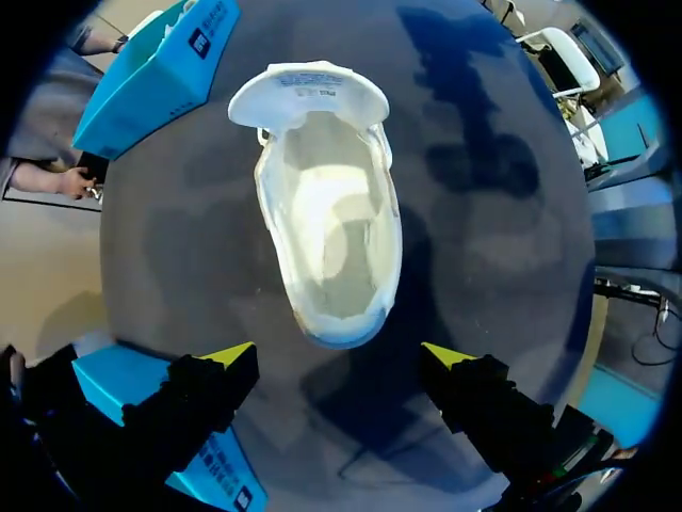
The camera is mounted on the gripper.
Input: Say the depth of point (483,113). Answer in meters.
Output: 0.211m
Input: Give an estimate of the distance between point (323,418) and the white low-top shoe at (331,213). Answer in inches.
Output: 9.9in
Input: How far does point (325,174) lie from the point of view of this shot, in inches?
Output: 8.3in
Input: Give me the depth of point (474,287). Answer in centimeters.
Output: 22.2cm
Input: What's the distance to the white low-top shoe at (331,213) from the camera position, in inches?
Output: 8.6in
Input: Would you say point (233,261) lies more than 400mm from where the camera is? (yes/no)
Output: no
